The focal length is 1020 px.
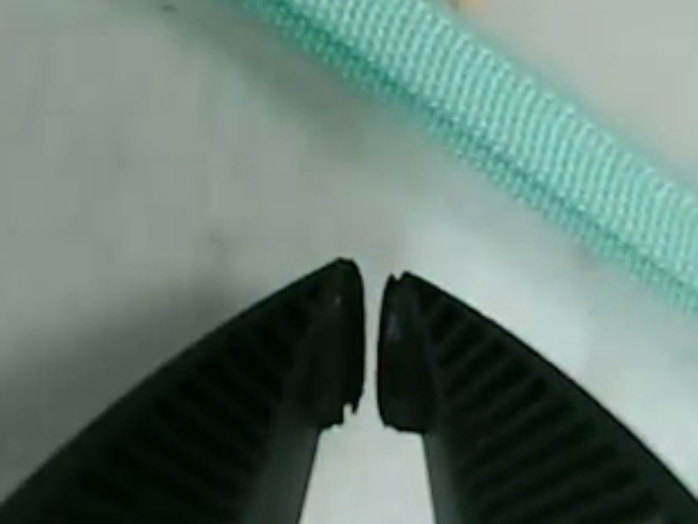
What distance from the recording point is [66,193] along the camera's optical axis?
145 millimetres

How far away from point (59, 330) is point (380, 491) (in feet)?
0.167

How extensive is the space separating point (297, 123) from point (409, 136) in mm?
17

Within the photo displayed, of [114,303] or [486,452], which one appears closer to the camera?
[486,452]

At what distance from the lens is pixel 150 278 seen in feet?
0.482

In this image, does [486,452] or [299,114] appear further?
[299,114]

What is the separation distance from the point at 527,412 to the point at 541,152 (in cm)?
4.9

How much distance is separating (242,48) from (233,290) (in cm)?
3.5

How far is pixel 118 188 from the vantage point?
14.6cm

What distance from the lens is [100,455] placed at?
102mm

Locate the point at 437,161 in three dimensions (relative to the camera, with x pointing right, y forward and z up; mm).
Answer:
(13, 154, 15)

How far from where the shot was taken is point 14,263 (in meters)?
0.145

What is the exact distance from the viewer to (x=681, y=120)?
162 mm

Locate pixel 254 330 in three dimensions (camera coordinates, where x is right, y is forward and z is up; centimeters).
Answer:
(-1.1, 12.0, -0.8)

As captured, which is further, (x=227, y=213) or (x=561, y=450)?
(x=227, y=213)

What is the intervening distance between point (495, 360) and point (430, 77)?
1.74 inches

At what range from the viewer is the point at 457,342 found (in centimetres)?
12.0

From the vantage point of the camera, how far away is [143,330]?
14.7cm

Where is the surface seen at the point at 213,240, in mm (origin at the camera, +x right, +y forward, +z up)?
(-19, 148, 3)

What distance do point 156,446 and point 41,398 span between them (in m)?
0.049

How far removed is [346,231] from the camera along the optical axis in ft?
0.493
